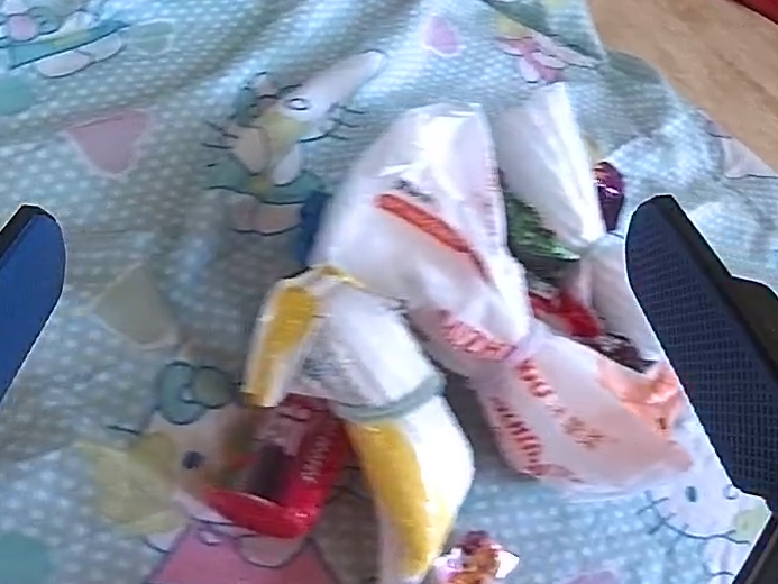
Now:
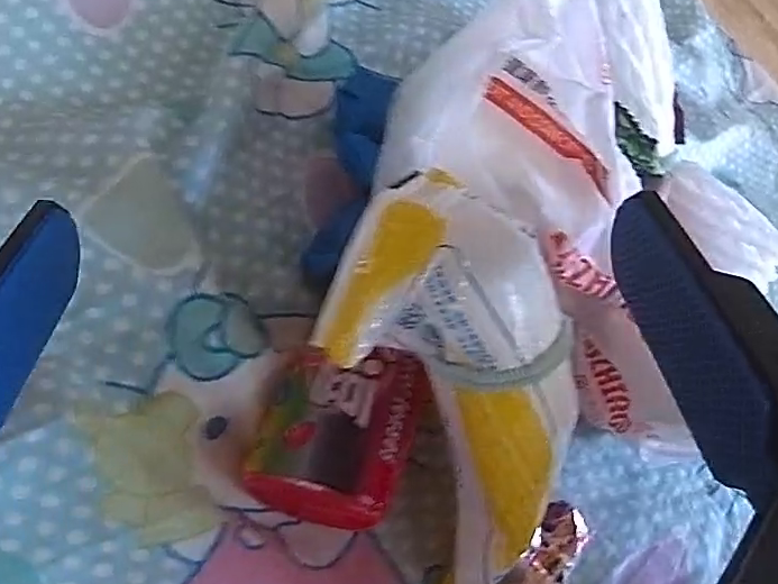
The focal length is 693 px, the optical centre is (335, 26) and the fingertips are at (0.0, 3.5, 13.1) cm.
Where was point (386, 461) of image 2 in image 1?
[308, 481]
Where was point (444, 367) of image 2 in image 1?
[342, 409]
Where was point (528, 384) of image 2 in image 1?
[395, 419]
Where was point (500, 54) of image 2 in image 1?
[381, 177]
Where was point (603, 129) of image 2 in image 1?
[477, 228]
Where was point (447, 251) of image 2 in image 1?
[323, 322]
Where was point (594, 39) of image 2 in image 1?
[481, 156]
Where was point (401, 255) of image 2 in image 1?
[293, 326]
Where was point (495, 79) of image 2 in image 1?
[388, 195]
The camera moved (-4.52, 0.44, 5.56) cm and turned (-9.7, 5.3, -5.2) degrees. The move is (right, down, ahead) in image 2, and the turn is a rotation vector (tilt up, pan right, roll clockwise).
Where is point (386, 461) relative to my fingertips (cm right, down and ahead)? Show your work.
Same point in image 1: (308, 481)
Lens distortion: too large to triangulate
Estimated depth ≈ 12.8 cm
Right of the camera ≈ 1.1 cm
Down from the camera ≈ 9.4 cm
Offset = (right, down, depth) - fingertips = (1.1, 9.4, 12.8) - (0.0, 3.5, 13.1) = (1.1, 5.9, -0.3) cm
Would the fingertips close on that exact spot? no
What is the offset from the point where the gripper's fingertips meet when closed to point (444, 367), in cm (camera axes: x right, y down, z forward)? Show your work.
Same point in image 1: (342, 409)
Lens distortion: too large to triangulate
Estimated depth ≈ 12.5 cm
Right of the camera ≈ 2.2 cm
Down from the camera ≈ 6.8 cm
Offset = (right, down, depth) - fingertips = (2.2, 6.8, 12.5) - (0.0, 3.5, 13.1) = (2.2, 3.3, -0.6) cm
Would the fingertips close on that exact spot? no
